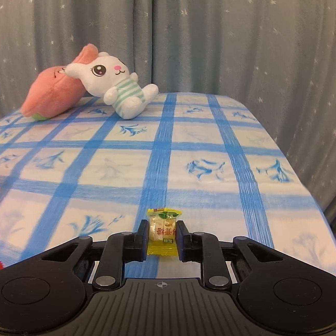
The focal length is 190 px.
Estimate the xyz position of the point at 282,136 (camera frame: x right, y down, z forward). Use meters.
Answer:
(0.469, -0.135, 0.685)

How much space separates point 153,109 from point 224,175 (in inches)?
10.64

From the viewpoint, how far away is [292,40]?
17.11 inches

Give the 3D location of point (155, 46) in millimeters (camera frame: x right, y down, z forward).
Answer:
(-36, -389, 529)

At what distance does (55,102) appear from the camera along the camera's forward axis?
0.384 metres

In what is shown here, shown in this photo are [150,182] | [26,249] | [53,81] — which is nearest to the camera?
[26,249]

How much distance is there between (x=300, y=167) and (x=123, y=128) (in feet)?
2.920

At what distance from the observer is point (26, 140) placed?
0.342 metres

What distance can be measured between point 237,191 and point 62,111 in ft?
1.497

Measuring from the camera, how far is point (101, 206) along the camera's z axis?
0.679 feet

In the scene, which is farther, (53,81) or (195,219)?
(53,81)

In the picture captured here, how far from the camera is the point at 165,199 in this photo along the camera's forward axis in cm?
21.8

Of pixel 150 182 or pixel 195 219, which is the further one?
pixel 150 182

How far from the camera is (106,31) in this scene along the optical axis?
45.6 cm

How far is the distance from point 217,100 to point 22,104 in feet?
2.611

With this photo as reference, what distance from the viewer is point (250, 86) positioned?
23.62 inches

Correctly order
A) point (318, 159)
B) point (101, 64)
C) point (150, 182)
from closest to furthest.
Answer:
1. point (150, 182)
2. point (101, 64)
3. point (318, 159)

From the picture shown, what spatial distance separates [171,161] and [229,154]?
0.094 meters

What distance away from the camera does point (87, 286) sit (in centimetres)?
5.2

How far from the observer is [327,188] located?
0.743 meters

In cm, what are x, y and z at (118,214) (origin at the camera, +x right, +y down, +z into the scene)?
(-5.3, 5.0, 19.9)

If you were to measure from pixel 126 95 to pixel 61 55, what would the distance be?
453 millimetres

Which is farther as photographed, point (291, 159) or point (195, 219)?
point (291, 159)
